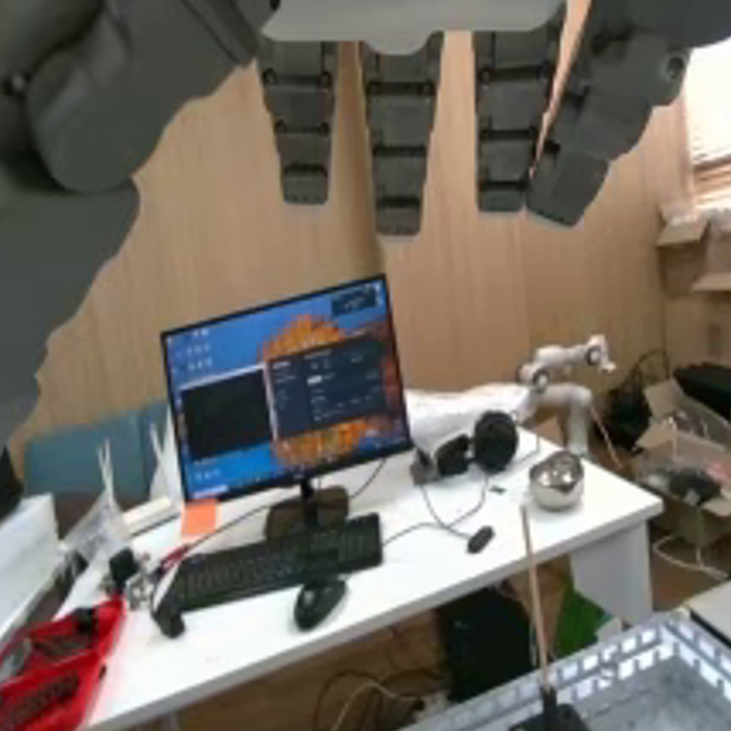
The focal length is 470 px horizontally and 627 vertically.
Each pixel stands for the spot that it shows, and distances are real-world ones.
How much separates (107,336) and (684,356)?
11.788 feet

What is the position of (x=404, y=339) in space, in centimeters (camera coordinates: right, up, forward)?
(22.7, 11.2, 271.1)

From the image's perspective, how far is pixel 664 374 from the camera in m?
3.213

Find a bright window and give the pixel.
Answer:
[722, 114]

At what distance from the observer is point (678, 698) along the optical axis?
0.445m

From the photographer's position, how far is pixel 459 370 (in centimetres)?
279.7

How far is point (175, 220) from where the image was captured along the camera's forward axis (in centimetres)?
267.1

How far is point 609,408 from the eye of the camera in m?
3.148

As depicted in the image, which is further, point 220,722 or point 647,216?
point 647,216

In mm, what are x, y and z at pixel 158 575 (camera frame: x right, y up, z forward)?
(-465, -356, 1050)

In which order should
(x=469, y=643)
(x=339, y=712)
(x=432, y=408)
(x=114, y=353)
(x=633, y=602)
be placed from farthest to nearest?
(x=114, y=353) → (x=339, y=712) → (x=432, y=408) → (x=469, y=643) → (x=633, y=602)

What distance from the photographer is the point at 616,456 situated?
3038 millimetres

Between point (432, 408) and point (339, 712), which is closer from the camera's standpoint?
point (432, 408)

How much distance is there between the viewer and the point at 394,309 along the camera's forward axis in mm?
2691

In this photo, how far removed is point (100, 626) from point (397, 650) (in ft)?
4.101

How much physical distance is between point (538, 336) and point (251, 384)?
2319mm

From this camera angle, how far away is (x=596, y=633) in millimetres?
1160

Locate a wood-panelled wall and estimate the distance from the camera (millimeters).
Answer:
(206, 285), 2732 millimeters

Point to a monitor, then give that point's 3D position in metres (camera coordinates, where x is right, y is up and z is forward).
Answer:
(240, 418), at (-0.296, -0.094, 1.113)

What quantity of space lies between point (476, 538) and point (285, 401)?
49.9 cm
